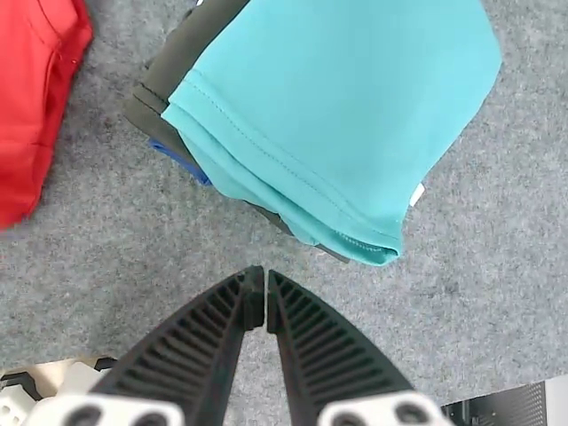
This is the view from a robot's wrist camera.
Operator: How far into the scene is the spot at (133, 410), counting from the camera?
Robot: Roughly 7.2 centimetres.
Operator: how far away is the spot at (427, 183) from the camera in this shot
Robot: Around 31.1 centimetres.
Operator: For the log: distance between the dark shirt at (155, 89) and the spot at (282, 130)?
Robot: Around 6.7 centimetres.
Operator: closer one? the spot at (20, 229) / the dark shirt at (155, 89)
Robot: Should be the dark shirt at (155, 89).
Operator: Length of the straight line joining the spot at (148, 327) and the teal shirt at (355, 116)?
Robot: Around 18.9 centimetres, point to point.
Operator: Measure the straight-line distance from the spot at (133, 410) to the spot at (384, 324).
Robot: Approximately 26.9 centimetres.
